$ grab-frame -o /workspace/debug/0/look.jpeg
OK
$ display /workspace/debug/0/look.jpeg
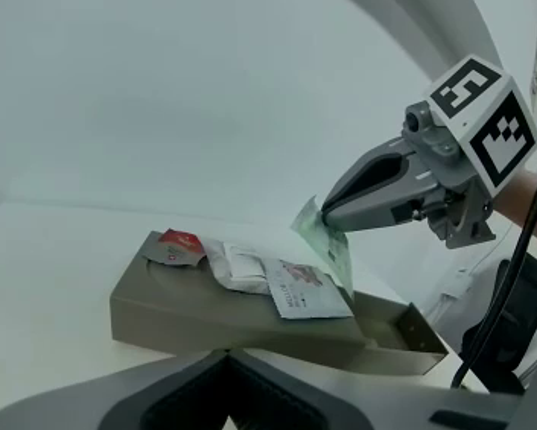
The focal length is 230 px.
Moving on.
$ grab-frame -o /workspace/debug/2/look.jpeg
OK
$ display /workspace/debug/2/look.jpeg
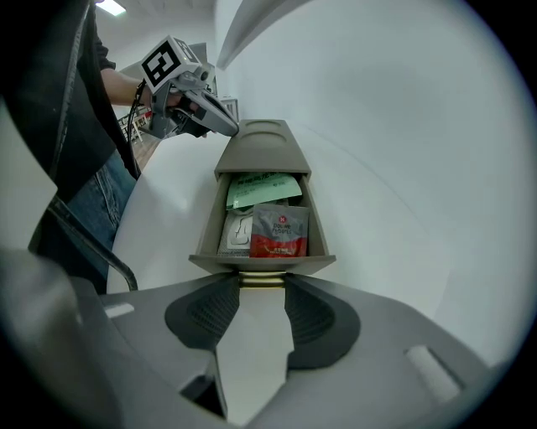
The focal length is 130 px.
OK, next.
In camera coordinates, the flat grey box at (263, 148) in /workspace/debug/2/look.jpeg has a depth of 180 millimetres.
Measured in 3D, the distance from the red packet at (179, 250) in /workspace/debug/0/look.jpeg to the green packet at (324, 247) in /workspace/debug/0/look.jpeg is 149 millimetres.
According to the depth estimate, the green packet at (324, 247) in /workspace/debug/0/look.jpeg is 206 millimetres from the camera.
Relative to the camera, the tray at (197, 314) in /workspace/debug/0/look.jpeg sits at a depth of 171 millimetres.
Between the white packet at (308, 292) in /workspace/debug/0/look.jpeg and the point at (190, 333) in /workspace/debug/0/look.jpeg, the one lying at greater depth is the white packet at (308, 292) in /workspace/debug/0/look.jpeg.
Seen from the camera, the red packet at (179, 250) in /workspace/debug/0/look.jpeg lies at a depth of 235 millimetres.
